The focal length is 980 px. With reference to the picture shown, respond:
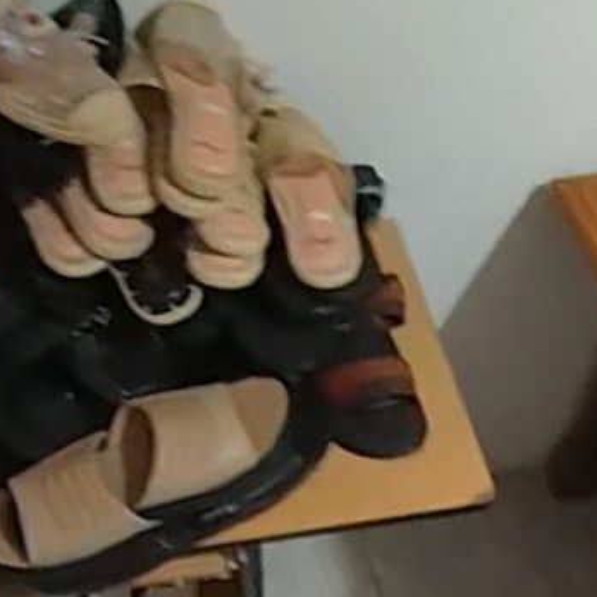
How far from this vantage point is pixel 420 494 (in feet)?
3.10

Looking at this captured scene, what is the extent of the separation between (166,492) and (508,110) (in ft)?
2.02

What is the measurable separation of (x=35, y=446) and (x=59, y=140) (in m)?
0.32

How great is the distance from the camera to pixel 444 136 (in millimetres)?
1175

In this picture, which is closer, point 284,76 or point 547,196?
point 284,76

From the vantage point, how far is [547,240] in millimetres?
1291

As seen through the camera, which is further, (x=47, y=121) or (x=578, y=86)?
(x=578, y=86)

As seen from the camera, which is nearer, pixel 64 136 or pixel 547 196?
pixel 64 136

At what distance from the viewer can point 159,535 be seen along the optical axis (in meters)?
0.86

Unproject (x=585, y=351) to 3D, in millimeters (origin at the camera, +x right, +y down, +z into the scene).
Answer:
(419, 77, 1440)

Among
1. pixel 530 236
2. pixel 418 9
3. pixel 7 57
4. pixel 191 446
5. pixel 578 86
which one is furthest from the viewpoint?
pixel 530 236

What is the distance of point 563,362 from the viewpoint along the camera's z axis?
1457 millimetres

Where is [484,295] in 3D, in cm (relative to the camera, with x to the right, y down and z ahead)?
(26.0, -0.5, 137.5)

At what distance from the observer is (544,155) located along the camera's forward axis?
121.6cm

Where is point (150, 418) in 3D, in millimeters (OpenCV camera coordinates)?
(-129, 105, 856)

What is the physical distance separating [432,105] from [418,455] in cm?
41.7

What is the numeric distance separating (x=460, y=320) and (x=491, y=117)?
363 mm

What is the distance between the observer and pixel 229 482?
85.5 centimetres

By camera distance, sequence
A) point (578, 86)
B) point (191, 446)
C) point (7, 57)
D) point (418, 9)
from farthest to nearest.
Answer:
point (578, 86), point (418, 9), point (191, 446), point (7, 57)

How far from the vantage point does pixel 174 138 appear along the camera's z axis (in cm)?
80.0

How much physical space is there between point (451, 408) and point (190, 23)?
469 millimetres

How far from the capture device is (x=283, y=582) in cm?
170.6

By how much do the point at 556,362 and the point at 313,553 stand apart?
0.56 metres
